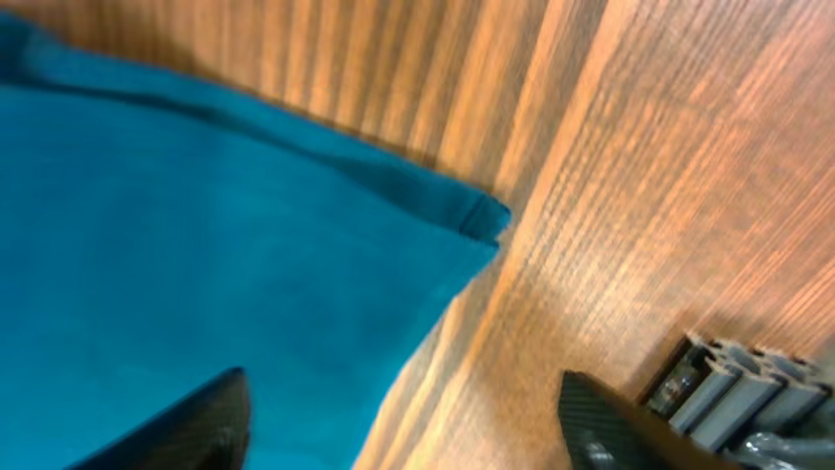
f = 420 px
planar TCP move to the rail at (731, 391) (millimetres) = right by 122 and down by 50
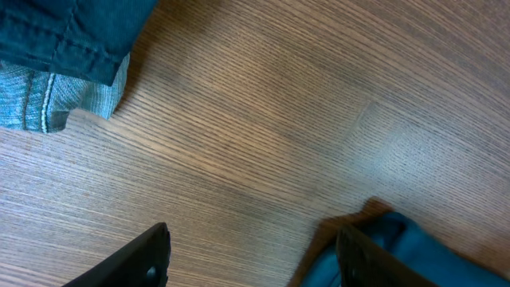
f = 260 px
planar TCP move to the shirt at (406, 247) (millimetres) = right by 132 and down by 107
